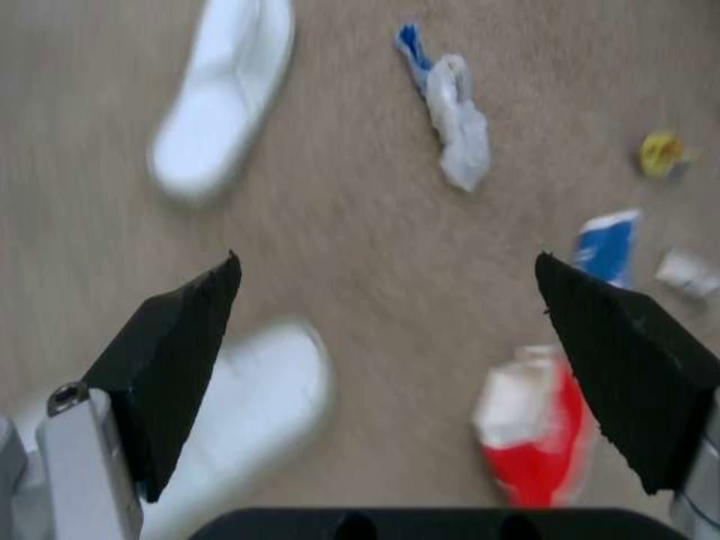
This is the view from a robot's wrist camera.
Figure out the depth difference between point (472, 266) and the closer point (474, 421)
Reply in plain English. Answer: 5.6 centimetres more distance.
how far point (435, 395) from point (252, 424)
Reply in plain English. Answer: The distance is about 18.2 centimetres.
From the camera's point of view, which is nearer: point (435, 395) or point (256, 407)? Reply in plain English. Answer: Point (256, 407).
